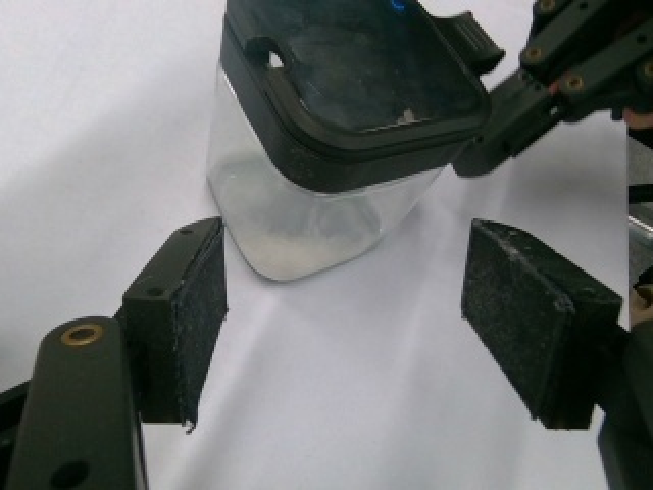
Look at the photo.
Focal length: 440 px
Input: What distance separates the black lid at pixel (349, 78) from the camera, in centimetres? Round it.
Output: Roughly 13 centimetres from the viewpoint.
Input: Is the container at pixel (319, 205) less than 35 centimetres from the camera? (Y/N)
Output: Y
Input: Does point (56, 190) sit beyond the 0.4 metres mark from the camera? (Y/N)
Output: N
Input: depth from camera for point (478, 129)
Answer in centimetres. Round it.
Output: 14 centimetres.
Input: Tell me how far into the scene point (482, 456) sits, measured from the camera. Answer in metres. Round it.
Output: About 0.18 metres from the camera.
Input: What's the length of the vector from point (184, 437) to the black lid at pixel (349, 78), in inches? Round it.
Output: I'd say 5 inches.
